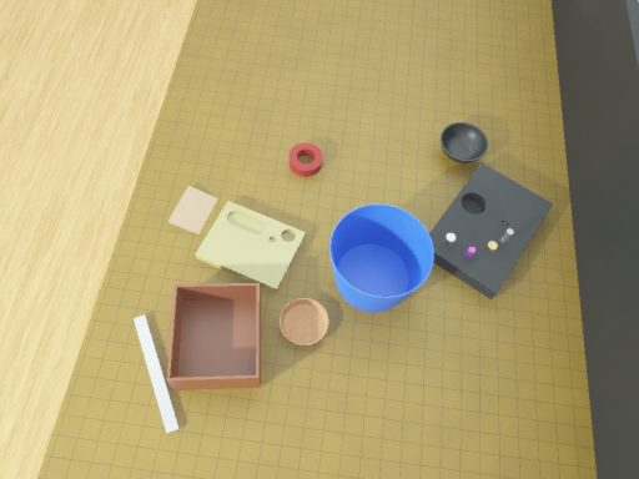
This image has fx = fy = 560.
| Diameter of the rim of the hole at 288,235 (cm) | 2.4 cm |
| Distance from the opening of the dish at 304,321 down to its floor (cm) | 1.1 cm |
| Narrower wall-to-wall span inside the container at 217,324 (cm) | 11.4 cm |
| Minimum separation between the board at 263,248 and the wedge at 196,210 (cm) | 1.9 cm |
